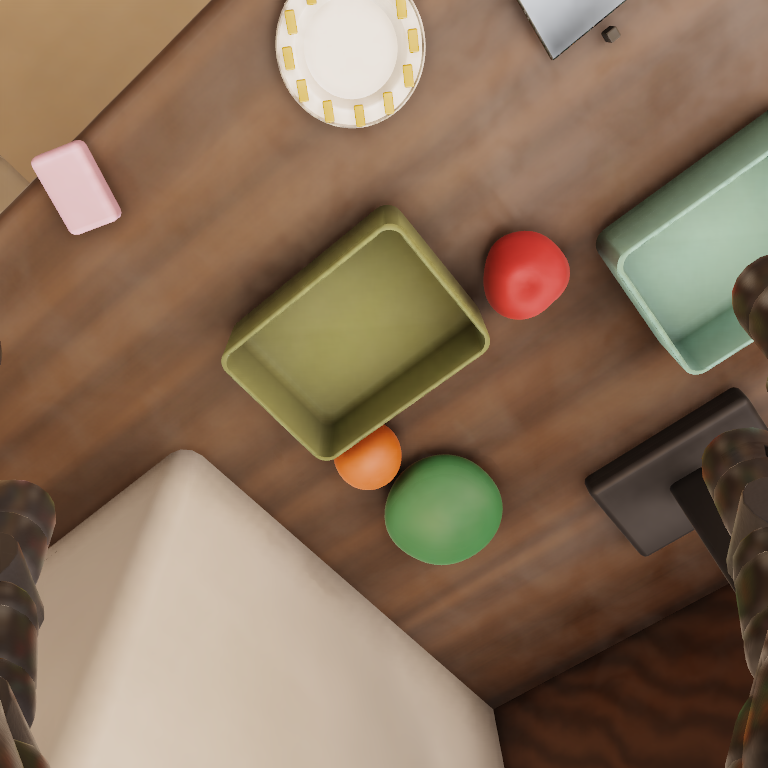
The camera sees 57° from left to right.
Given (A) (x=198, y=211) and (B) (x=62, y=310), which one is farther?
(B) (x=62, y=310)

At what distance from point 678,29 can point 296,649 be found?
41.4 cm

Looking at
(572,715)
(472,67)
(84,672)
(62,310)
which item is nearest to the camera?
(84,672)

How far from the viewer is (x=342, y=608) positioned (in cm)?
51.2

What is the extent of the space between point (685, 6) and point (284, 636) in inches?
16.50

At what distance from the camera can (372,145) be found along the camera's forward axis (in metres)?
0.39

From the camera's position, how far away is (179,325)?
43.6 centimetres

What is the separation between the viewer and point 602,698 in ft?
1.82

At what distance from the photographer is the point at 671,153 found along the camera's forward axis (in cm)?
39.6

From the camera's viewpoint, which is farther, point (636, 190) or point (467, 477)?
point (467, 477)

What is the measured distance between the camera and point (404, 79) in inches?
14.31

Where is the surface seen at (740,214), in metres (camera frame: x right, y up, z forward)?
(0.208, 0.099, 0.411)

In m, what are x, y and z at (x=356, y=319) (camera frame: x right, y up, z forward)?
(-0.017, 0.040, 0.434)

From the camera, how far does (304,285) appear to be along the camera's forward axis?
38.3 centimetres

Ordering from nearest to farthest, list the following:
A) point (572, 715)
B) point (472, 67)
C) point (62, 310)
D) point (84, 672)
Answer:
1. point (84, 672)
2. point (472, 67)
3. point (62, 310)
4. point (572, 715)

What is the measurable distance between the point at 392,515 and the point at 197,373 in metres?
0.16

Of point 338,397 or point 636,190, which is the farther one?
point 338,397

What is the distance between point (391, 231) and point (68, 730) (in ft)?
0.96

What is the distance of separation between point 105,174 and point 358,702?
14.15 inches

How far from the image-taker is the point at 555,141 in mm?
391

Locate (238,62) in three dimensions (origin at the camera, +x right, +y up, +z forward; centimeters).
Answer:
(-7.6, 16.8, 36.7)

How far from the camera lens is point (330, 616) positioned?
1.618 feet
